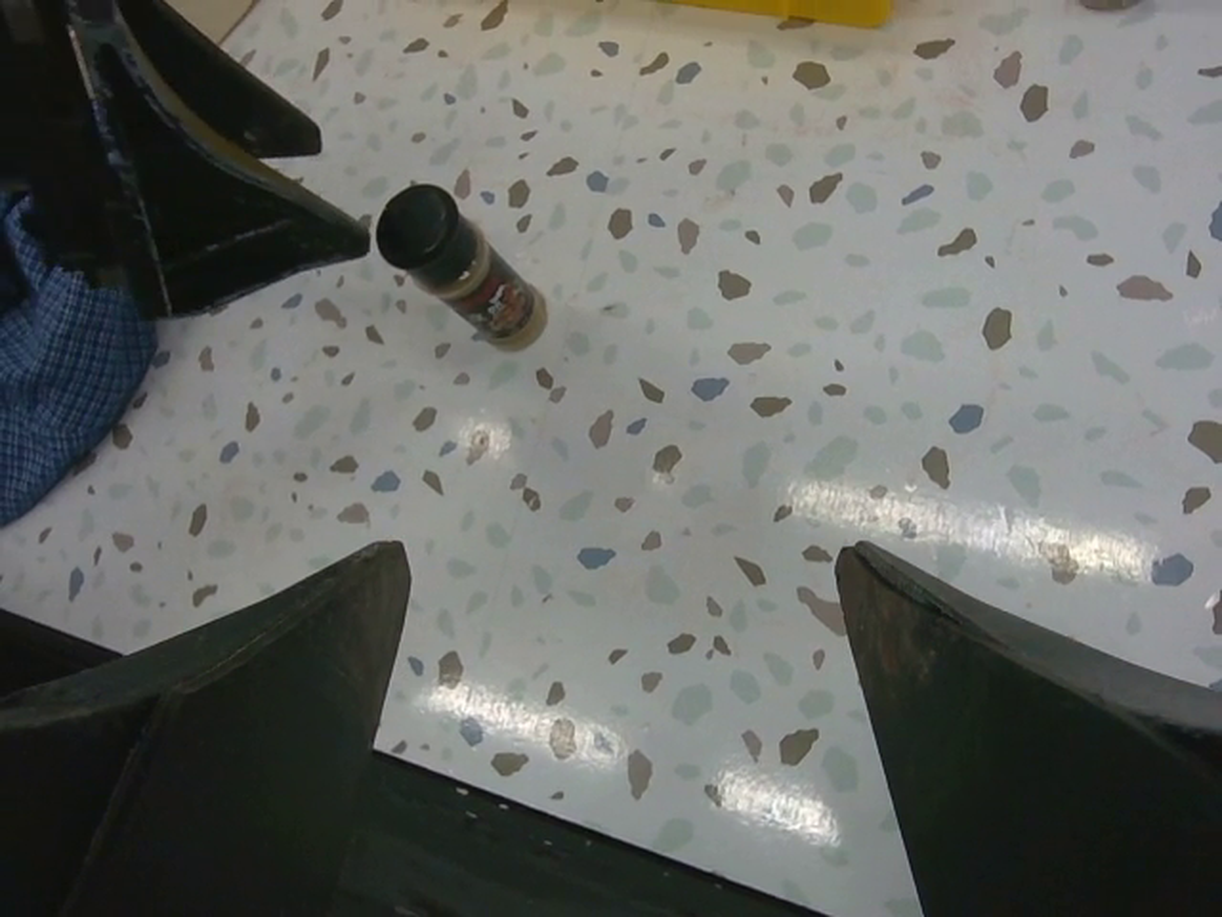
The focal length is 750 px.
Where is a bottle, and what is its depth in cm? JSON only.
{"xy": [426, 237], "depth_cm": 32.3}
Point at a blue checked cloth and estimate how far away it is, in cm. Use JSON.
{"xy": [79, 344], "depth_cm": 45.6}
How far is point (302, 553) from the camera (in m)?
0.433
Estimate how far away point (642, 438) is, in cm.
38.5
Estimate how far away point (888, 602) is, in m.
0.121
